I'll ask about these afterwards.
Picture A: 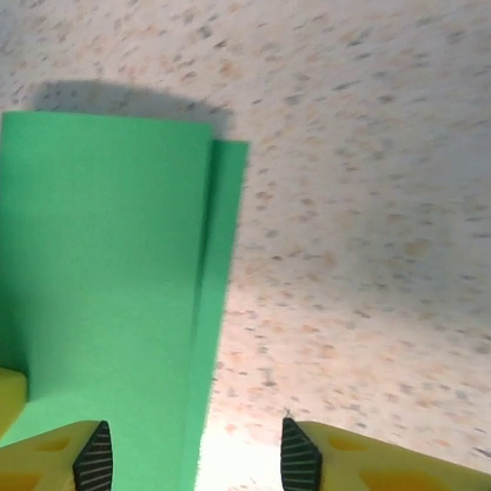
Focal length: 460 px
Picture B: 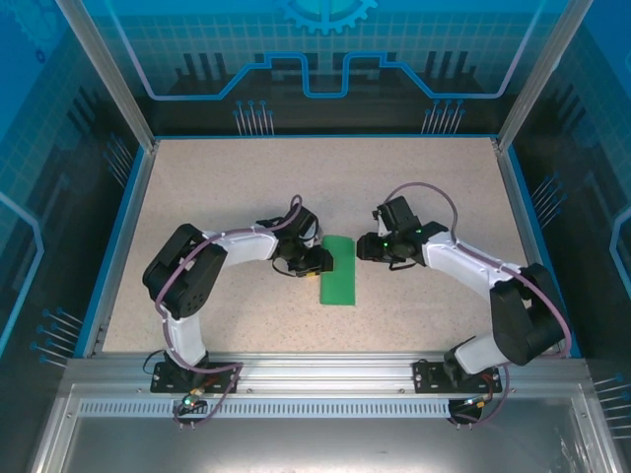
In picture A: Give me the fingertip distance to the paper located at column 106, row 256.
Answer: 8.8 centimetres
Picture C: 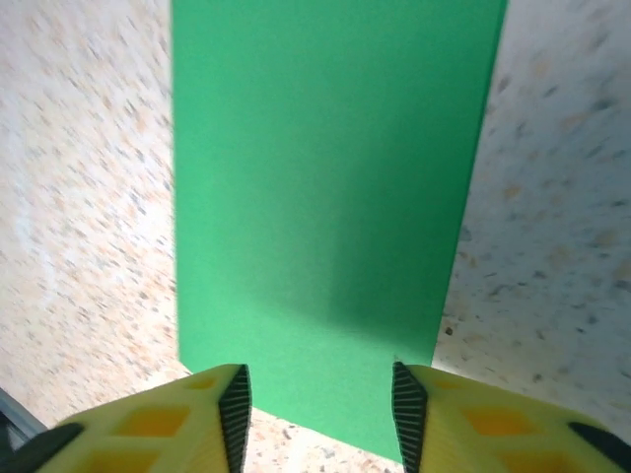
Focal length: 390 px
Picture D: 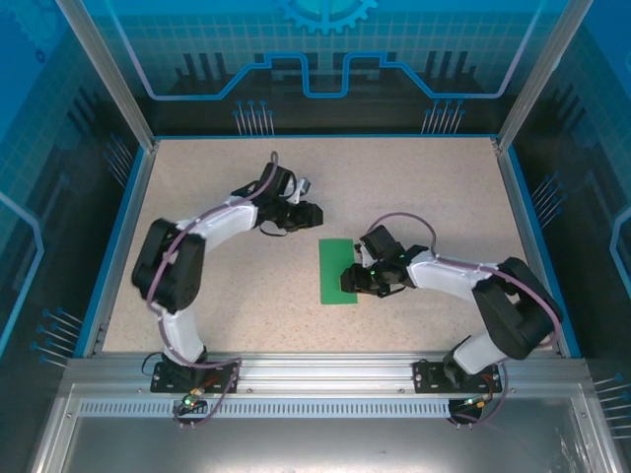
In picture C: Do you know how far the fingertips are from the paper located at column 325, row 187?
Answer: 5.1 centimetres
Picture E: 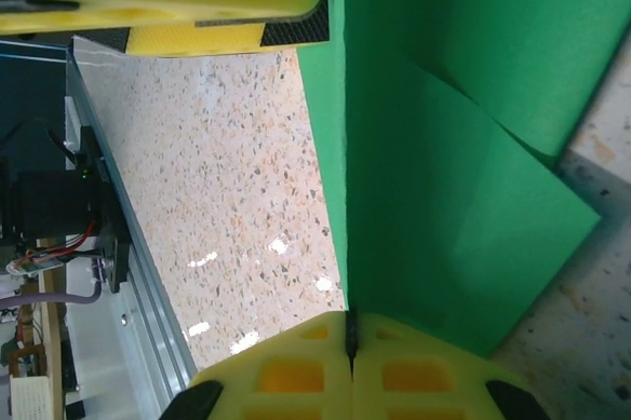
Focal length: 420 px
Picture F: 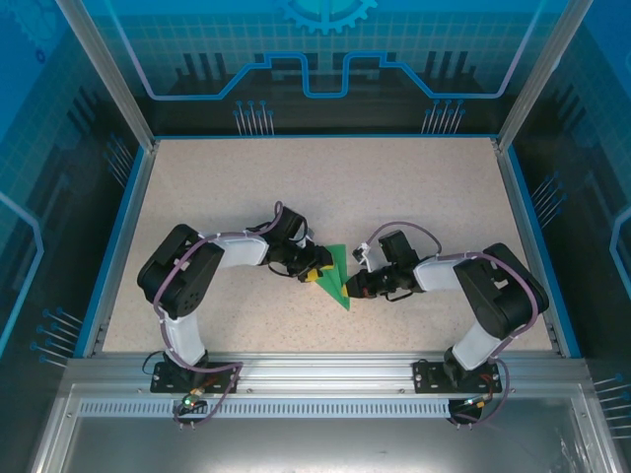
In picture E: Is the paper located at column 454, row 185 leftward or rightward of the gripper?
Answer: right
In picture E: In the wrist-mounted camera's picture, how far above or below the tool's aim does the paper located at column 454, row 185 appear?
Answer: 3.4 centimetres up
